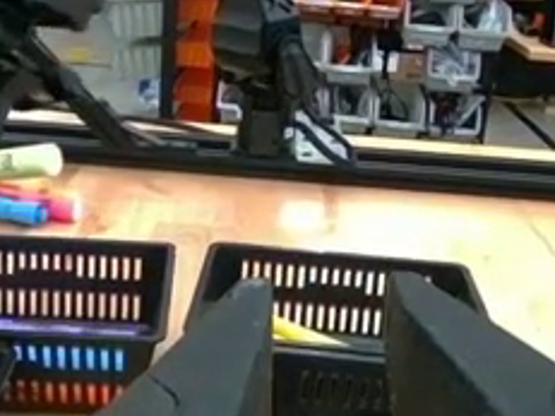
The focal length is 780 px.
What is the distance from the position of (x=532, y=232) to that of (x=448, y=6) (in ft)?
5.287

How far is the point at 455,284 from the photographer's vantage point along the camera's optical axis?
1.523ft

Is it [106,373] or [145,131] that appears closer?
[106,373]

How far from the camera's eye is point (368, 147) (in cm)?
81.9

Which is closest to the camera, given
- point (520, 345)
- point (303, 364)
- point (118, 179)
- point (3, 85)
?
point (520, 345)

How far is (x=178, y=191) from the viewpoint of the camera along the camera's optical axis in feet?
2.324

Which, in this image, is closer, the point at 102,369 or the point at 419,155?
the point at 102,369

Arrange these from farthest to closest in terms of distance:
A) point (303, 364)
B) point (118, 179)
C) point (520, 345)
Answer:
point (118, 179)
point (303, 364)
point (520, 345)

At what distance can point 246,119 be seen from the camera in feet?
2.459

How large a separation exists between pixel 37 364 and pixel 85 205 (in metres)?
0.284

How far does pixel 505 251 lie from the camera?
24.94 inches

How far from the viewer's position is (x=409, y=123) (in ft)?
7.494

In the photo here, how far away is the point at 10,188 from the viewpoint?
0.657m

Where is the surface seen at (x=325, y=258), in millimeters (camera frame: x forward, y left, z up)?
(470, -28, -30)

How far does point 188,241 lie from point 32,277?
151 millimetres

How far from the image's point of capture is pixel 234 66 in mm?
723

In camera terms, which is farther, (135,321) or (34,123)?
(34,123)

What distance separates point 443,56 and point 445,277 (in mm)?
1848

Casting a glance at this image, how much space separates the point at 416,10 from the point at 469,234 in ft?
5.350

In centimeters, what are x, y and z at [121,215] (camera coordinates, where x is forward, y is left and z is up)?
(64.3, 13.0, -0.6)

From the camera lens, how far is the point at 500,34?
2.146 m

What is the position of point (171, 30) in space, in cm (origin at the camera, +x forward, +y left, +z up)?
(248.0, 34.2, 57.2)

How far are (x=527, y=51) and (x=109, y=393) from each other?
187.4cm
